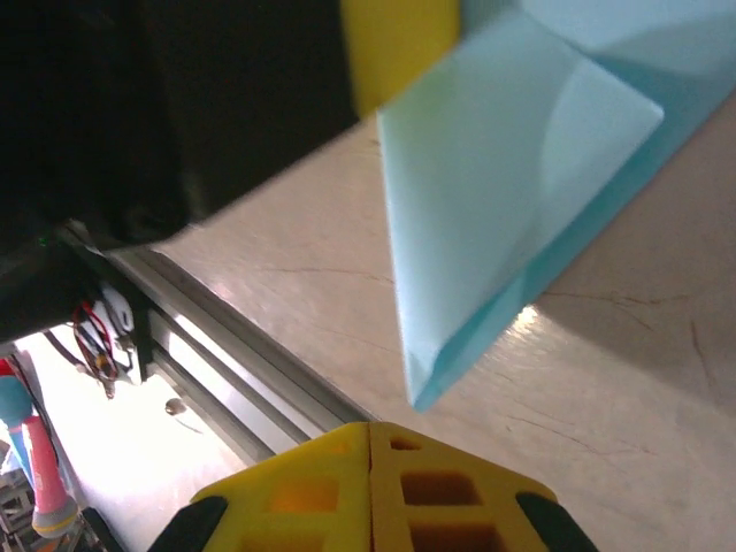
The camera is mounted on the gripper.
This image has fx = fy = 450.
Q1. Tell me how far into the scene the spot at column 415, row 188 sits, measured from the camera.
a. 7.3 centimeters
b. 11.7 centimeters
A1. b.

Q2. Which one is more distant from the lens: the spot at column 541, row 20 or the spot at column 416, row 165?
a. the spot at column 416, row 165
b. the spot at column 541, row 20
A2. a.

Q3. Is it the case that the spot at column 346, row 404 is closer to the camera than the spot at column 412, row 37?
a. Yes
b. No
A3. b.

Q4. Depth of the spot at column 381, row 383 from the viewer?
a. 15.4 centimeters
b. 24.4 centimeters
A4. a.

Q5. What is the direct line distance between the spot at column 541, row 20 and the spot at column 381, row 383?
a. 11.3 centimeters
b. 7.2 centimeters
A5. a.

Q6. is the spot at column 641, row 434 closer than 7 centimeters to the camera
a. Yes
b. No
A6. b.

